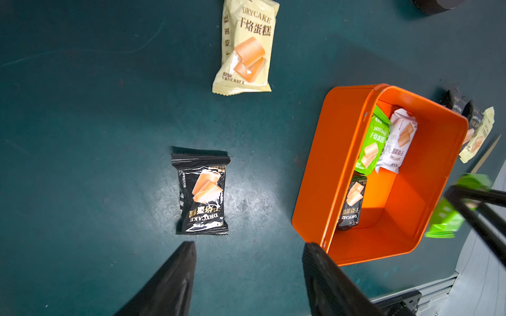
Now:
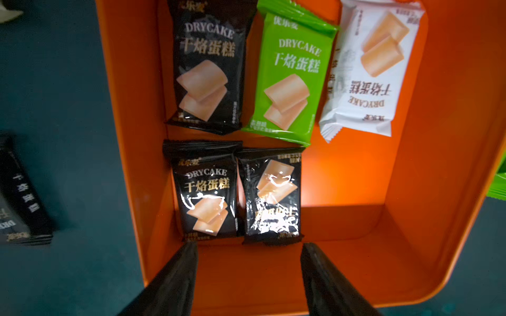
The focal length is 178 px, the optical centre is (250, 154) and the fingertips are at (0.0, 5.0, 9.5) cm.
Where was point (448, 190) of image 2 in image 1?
[420, 201]
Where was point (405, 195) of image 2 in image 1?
[398, 203]
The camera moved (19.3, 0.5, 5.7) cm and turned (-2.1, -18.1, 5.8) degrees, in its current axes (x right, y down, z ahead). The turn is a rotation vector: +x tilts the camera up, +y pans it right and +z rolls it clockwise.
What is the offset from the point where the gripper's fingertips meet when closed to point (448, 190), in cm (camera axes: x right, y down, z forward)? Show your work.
In image 1: (420, 201)
Lens distortion: small
Corrected for the turn = (420, 201) rotated by (2.1, 18.1, -5.8) degrees = (586, 187)
Shift in x = 586 - 448 = 138 px
Pixels from centre = 586 - 250 = 336 px
Depth = (focal length · move right - pixels from centre · move ahead) / shift = (178 · 19.3 - 336 · 5.7) / 138 = (3435.4 - 1915.2) / 138 = 1520.2 / 138 = 11.0 cm
Right of the camera = (x - centre x) · depth / focal length = (448 - 250) · 11.0 / 178 = 12.2 cm
Down from the camera = (y - centre y) · depth / focal length = (190 - 154) · 11.0 / 178 = 2.2 cm
Offset = (right, down, depth) - fingertips = (12.2, 2.2, 11.0) - (0.0, 5.0, 9.5) = (12.2, -2.8, 1.5) cm
Between the fingers? no
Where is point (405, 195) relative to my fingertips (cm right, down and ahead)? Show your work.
In image 1: (398, 203)
Lens distortion: small
Corrected for the turn = (398, 203) rotated by (2.1, 18.1, -5.8) degrees = (537, 191)
Shift in x = 537 - 405 = 132 px
Pixels from centre = 537 - 250 = 287 px
Depth = (focal length · move right - pixels from centre · move ahead) / shift = (178 · 19.3 - 287 · 5.7) / 132 = (3435.4 - 1635.9) / 132 = 1799.5 / 132 = 13.6 cm
Right of the camera = (x - centre x) · depth / focal length = (405 - 250) · 13.6 / 178 = 11.8 cm
Down from the camera = (y - centre y) · depth / focal length = (195 - 154) · 13.6 / 178 = 3.1 cm
Offset = (right, down, depth) - fingertips = (11.8, 3.1, 13.6) - (0.0, 5.0, 9.5) = (11.8, -1.9, 4.1) cm
Between the fingers? no
